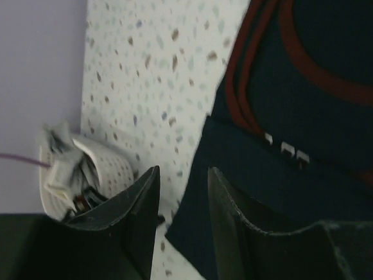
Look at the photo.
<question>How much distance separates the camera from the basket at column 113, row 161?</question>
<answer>Approx. 47.5 centimeters</answer>
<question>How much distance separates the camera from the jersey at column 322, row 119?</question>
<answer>Approx. 26.0 centimeters</answer>
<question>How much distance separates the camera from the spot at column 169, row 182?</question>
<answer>Approx. 44.3 centimeters</answer>
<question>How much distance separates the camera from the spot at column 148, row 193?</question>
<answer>Approx. 10.2 centimeters</answer>
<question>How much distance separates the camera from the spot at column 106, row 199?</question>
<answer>Approx. 41.3 centimeters</answer>
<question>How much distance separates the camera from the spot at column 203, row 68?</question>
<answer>Approx. 37.5 centimeters</answer>
